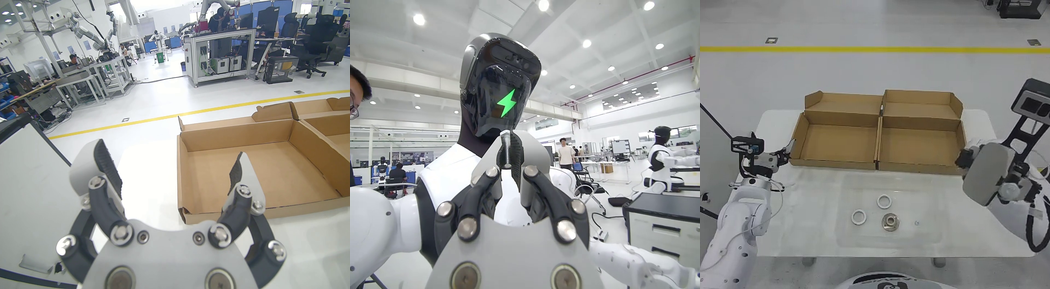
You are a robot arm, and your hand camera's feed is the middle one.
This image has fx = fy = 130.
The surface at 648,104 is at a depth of 213 inches.
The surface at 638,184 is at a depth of 132 inches.
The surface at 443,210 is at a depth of 3 inches.
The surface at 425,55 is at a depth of 150 inches.
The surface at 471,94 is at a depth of 11 inches.
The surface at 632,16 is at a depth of 122 inches.
